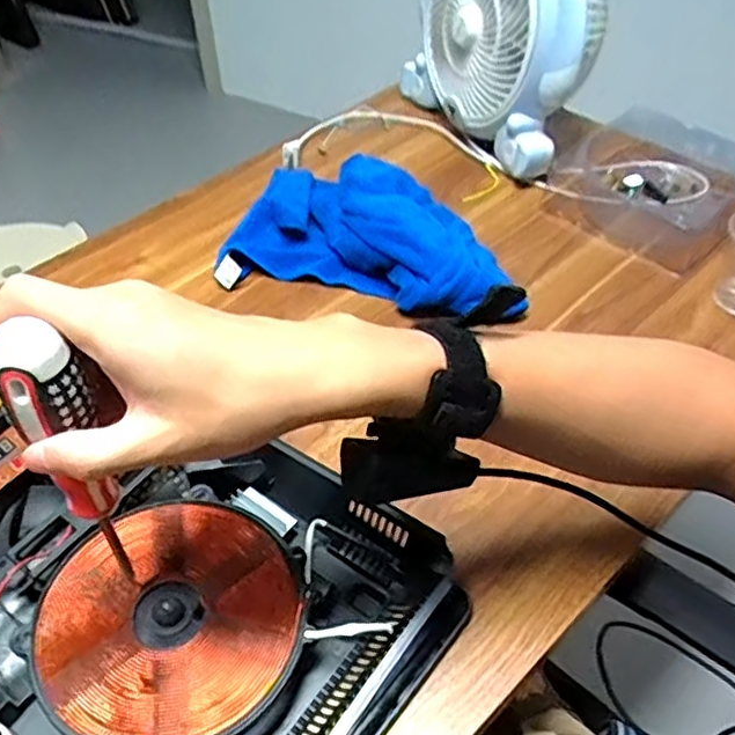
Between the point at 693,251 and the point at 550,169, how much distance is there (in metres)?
0.191

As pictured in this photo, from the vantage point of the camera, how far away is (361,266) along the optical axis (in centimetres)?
69.6

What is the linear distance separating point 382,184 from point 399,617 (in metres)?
0.469

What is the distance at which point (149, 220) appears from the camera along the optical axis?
2.568 feet

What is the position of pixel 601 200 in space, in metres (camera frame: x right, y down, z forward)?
(0.240, -0.170, 0.761)

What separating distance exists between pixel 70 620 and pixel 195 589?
0.074 metres

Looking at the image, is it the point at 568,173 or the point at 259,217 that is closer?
the point at 259,217

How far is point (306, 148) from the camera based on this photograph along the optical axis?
0.895 metres

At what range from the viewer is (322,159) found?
0.875 meters

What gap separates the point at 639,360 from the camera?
0.358 metres

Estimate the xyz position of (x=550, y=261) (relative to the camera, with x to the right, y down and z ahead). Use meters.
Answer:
(0.185, -0.107, 0.744)

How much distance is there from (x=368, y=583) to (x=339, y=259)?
0.354 meters

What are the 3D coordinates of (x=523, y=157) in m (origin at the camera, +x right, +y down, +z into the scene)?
(0.172, -0.231, 0.821)

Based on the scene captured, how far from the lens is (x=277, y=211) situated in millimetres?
744

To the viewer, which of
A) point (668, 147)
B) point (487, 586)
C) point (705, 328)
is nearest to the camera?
point (487, 586)

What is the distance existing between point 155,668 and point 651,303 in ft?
1.709

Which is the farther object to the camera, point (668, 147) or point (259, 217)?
point (668, 147)

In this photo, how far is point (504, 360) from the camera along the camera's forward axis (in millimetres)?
341

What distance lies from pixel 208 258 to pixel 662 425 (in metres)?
0.500

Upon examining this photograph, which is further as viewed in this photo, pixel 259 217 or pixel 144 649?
pixel 259 217

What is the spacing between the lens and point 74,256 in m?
0.754

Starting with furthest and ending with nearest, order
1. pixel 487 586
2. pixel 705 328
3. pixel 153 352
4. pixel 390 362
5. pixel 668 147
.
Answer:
pixel 668 147 > pixel 705 328 > pixel 487 586 > pixel 390 362 > pixel 153 352

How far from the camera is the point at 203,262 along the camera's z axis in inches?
28.58
